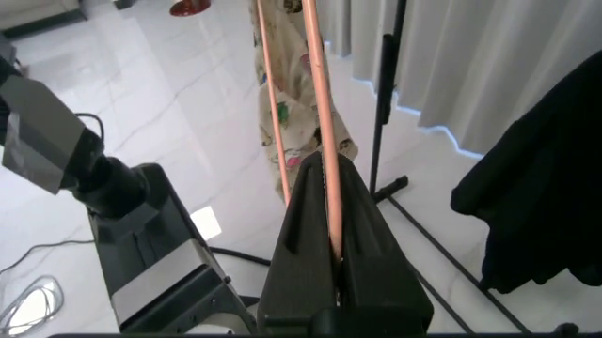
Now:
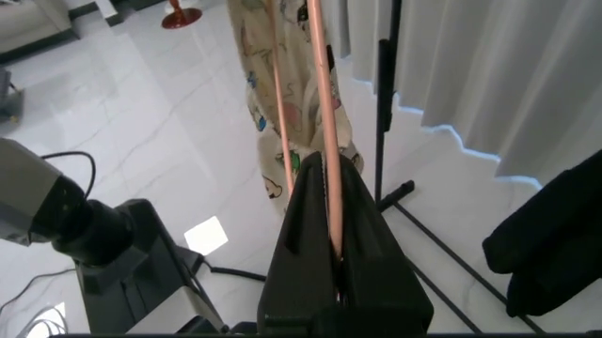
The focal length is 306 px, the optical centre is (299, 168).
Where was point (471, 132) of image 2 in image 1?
[467, 133]
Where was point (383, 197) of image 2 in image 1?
[377, 190]
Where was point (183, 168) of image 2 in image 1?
[185, 151]
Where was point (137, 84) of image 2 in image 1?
[143, 68]
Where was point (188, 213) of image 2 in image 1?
[187, 195]
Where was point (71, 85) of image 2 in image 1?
[76, 65]
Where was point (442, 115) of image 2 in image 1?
[439, 115]
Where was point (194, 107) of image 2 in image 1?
[198, 94]
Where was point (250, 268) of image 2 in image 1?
[245, 249]
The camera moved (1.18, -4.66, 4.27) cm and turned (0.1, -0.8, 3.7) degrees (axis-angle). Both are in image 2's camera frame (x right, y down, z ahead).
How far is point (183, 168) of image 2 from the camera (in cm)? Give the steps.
In image 1: (185, 151)
Lens distortion: small
Corrected for the turn = (185, 151) rotated by (-0.1, 0.8, -3.7) degrees = (189, 159)
Shift in y = 159 - 168 = -9 px, too small to triangulate
Estimated depth ≈ 160.6 cm
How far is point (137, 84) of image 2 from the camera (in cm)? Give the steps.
In image 1: (143, 68)
Lens distortion: small
Corrected for the turn = (143, 68) rotated by (-0.1, 0.8, -3.7) degrees = (142, 79)
Shift in x = 142 - 137 = 5 px, too small to triangulate
Estimated depth ≈ 220.5 cm
